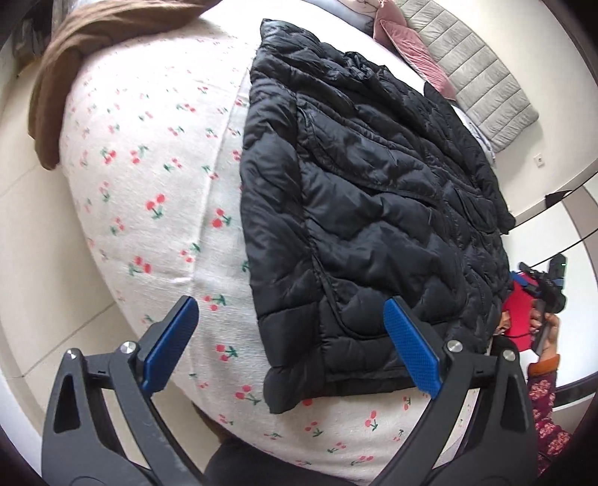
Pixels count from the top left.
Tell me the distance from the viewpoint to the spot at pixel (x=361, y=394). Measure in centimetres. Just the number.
12.4

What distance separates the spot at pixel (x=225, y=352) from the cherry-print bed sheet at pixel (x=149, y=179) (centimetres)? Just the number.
11.0

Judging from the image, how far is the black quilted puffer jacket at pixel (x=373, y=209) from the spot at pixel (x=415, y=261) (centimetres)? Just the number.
5.7

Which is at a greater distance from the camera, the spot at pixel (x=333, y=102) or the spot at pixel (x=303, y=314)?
spot at pixel (x=333, y=102)

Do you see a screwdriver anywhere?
No.

